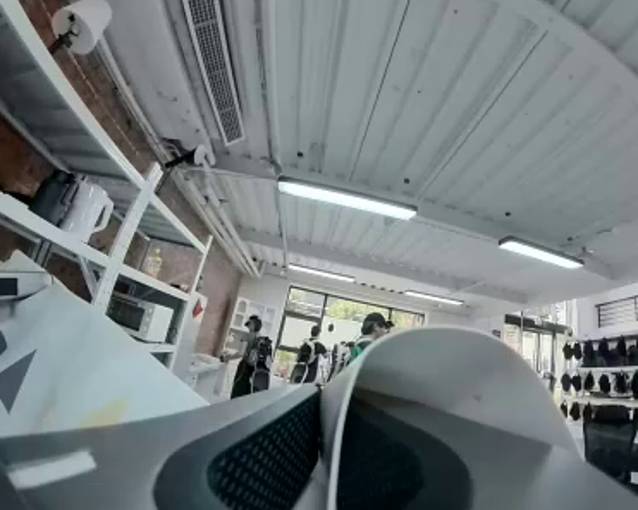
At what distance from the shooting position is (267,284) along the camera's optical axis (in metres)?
5.552

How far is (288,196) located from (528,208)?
264.1 centimetres

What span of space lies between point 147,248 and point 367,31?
2.446 metres

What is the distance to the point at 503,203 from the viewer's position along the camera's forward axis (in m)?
2.208

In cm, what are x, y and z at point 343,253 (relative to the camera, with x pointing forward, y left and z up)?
(431.6, -40.1, 3.1)

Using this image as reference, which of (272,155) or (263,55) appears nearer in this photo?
(263,55)

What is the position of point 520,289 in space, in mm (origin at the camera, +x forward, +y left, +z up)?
(4127, -3795, -628)

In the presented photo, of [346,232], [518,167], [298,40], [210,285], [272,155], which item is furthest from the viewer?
[210,285]

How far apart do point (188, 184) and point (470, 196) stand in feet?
8.958

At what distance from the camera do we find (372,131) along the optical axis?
1881 mm

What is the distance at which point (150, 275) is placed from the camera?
60.93 inches

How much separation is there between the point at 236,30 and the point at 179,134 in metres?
0.906

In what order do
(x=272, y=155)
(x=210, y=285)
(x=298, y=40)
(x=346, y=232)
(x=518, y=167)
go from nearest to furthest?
(x=298, y=40) → (x=518, y=167) → (x=272, y=155) → (x=346, y=232) → (x=210, y=285)

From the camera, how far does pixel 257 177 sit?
2427 millimetres

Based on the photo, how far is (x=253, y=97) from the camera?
5.925 feet

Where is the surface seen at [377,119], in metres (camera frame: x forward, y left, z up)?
(1.761, -0.422, 0.998)

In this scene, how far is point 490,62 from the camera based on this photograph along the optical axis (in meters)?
1.126

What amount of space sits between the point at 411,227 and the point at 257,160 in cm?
196.1

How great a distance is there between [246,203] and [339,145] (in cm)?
178.7

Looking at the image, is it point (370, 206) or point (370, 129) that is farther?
point (370, 206)

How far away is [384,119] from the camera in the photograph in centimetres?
174.9

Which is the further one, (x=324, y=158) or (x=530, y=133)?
(x=324, y=158)

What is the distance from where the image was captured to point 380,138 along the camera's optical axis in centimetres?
192.3
